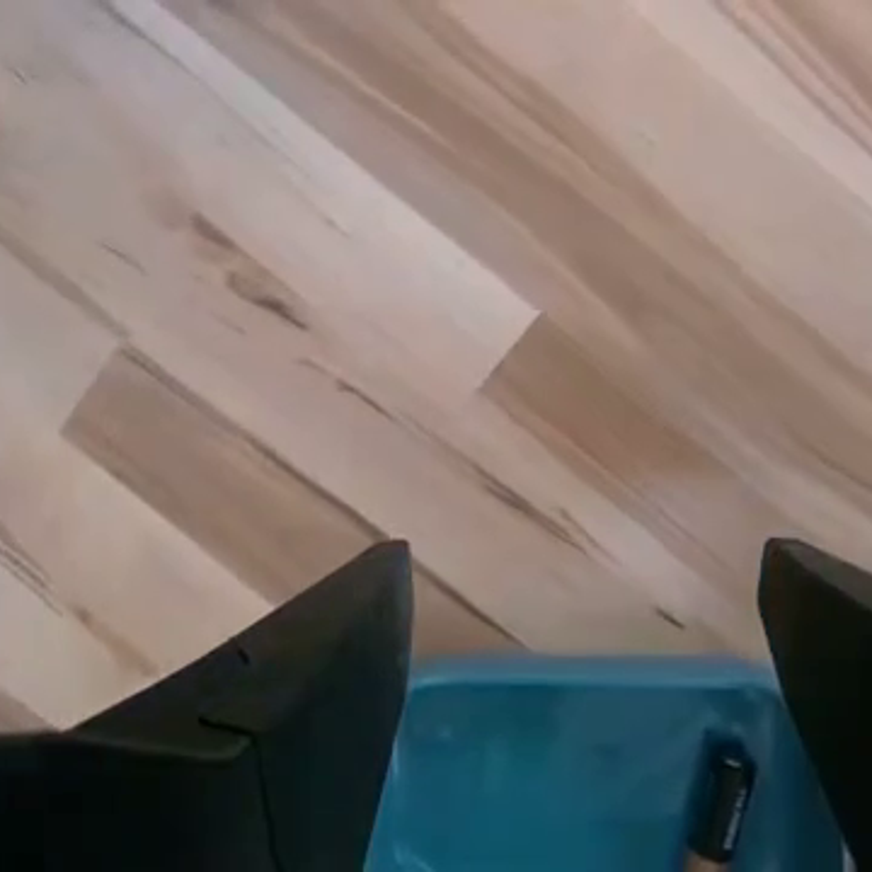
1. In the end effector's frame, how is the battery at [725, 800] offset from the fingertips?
5.3 cm right, 13.9 cm down, 9.7 cm forward
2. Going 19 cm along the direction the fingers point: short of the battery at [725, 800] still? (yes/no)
No
